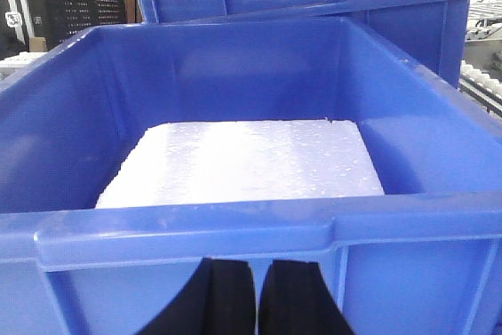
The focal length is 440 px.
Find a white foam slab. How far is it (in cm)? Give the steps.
Location: (247, 164)
Edges: (121, 166), (369, 154)
Apparent size = sqrt((369 - 121)^2 + (166 - 154)^2) = 248 px
Actual size: about 24.3 cm
Distance from the camera = focal length * actual size / apparent size = 440 * 24.3 / 248 = 43.1 cm
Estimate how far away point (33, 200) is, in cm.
36.6
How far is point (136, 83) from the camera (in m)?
0.625
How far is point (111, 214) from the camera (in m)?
0.187
